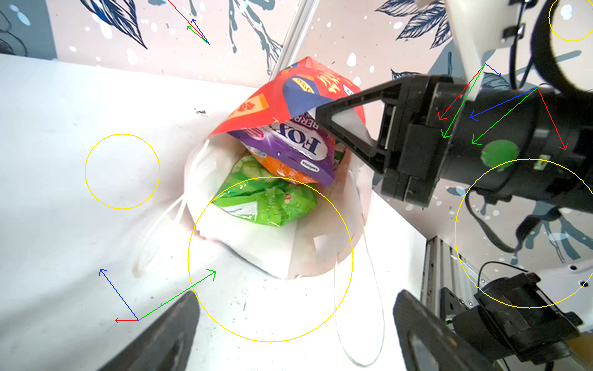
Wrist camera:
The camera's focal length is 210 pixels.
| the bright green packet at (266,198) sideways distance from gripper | Left: 3.9 centimetres |
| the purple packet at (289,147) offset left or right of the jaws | Left: 0.4 centimetres |
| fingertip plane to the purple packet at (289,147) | 16.3 centimetres |
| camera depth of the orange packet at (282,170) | 26.4 centimetres |
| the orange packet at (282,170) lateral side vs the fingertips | Left |
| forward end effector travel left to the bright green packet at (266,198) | 20.1 centimetres |
